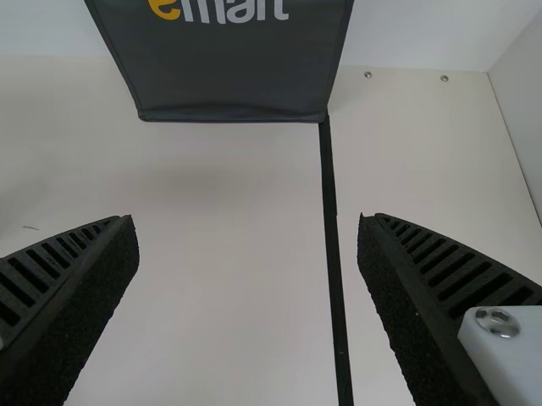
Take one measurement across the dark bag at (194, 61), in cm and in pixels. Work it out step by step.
Actual size ~ 29.0 cm
Endpoints: (115, 61), (338, 61)
Size in the image = 338 - 115 = 223 px
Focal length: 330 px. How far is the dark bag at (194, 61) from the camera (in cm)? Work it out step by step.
Depth = focal length * actual size / size in the image = 330 * 29.0 / 223 = 42.9 cm
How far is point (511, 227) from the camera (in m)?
0.479
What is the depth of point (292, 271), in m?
0.435
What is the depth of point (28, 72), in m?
0.558
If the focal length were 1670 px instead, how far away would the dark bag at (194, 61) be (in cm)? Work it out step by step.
Depth = focal length * actual size / size in the image = 1670 * 29.0 / 223 = 217.2 cm
